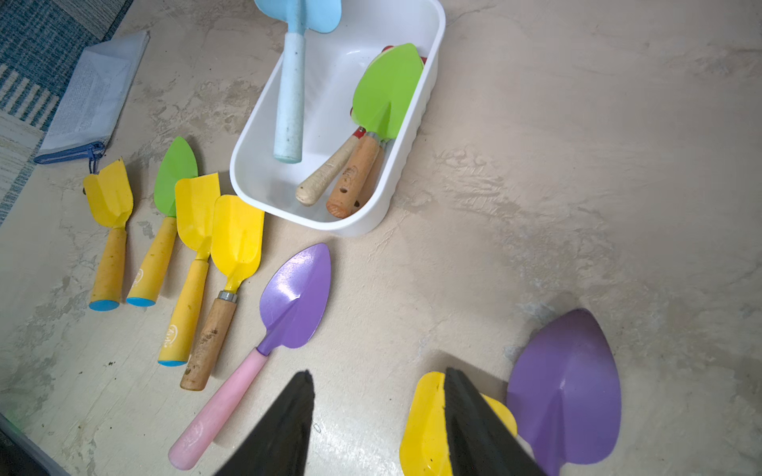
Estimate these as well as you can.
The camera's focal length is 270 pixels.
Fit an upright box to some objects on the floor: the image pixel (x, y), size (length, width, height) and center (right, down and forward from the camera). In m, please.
1. purple trowel: [293, 304], [0.212, 0.066, 0.036], [-0.118, 0.096, 0.259] m
2. yellow trowel: [196, 198], [0.198, 0.056, 0.032], [-0.219, 0.027, 0.305] m

